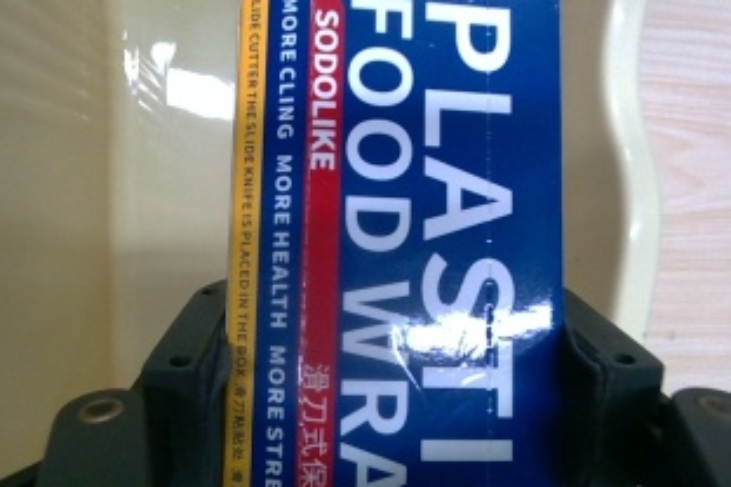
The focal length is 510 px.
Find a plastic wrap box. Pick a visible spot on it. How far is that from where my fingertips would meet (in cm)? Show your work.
Where the fingertips would meet: at (373, 311), depth ≈ 11.2 cm
Plastic wrap box: at (405, 236), depth ≈ 8.3 cm
Forward = object depth - fingertip depth = 8.3 - 11.2 = -2.9 cm
Right of the fingertips ≈ 0.2 cm
Down from the fingertips ≈ -1.4 cm
Total distance = √(forward² + right² + down²) = √((-2.9)² + 0.2² + (-1.4)²) = 3.2 cm
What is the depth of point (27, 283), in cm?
15.3
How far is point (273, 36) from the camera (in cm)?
8.4
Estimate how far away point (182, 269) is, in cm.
24.1
